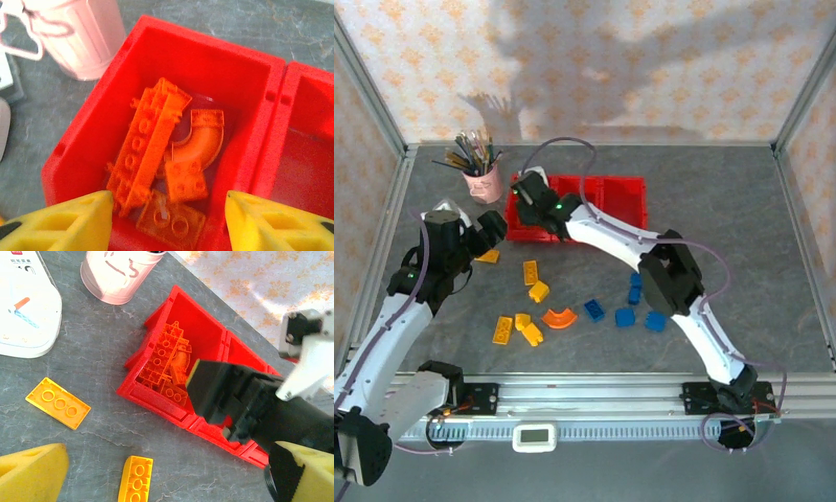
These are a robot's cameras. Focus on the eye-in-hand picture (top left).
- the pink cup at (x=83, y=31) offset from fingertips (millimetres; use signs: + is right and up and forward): -76, 67, 129
